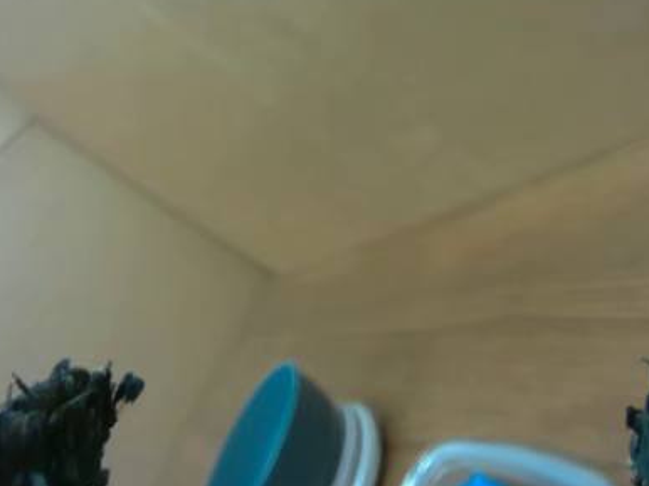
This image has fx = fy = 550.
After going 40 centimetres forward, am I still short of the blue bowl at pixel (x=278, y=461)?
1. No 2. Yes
1
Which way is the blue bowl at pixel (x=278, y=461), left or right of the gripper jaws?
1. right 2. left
2
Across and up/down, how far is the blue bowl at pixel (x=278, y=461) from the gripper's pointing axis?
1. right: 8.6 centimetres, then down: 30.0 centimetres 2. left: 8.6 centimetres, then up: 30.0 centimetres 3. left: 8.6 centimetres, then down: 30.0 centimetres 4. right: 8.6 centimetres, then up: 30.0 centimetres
3
